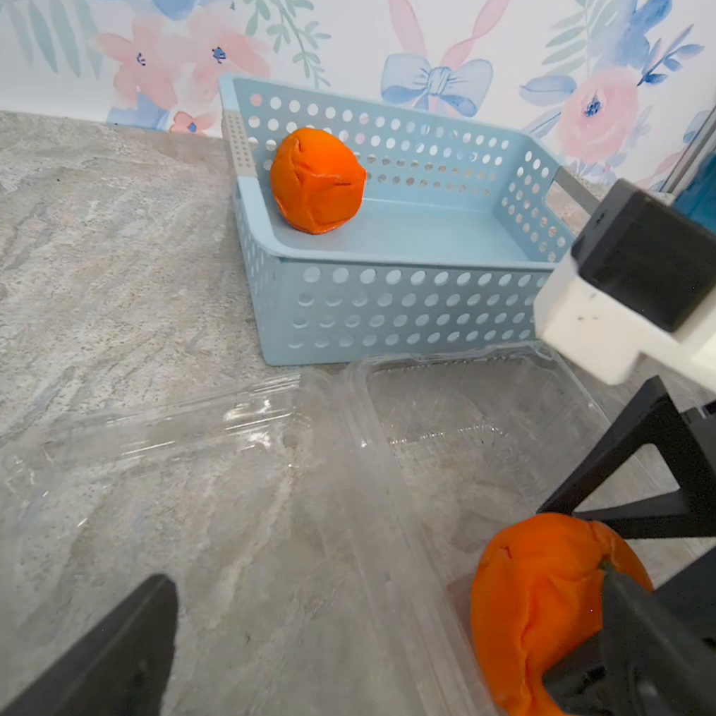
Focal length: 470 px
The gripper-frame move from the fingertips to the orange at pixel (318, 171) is 2.1 inches to the left, 0.9 inches up and 11.6 inches forward.
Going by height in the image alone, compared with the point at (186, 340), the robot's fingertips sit lower.
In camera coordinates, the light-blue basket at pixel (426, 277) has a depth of 10.3 inches.
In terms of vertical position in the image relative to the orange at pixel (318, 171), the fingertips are further down.
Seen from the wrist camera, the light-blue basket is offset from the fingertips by 0.7 inches to the right.
